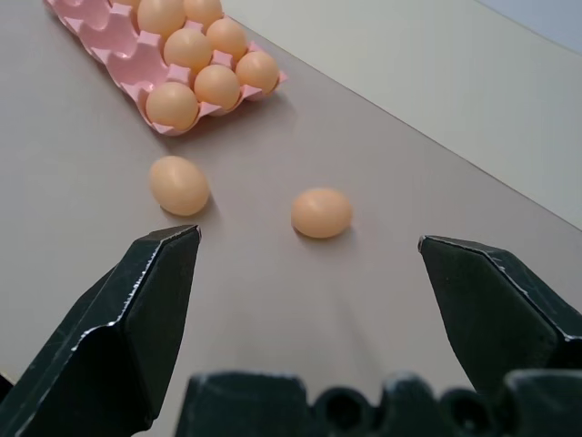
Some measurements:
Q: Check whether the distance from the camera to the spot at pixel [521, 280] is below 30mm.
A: No.
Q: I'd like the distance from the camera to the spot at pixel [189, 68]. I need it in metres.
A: 0.317m.
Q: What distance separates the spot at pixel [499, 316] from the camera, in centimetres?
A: 6.9cm.
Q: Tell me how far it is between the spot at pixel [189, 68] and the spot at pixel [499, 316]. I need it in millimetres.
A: 317mm.
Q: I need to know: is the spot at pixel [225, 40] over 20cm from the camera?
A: Yes.
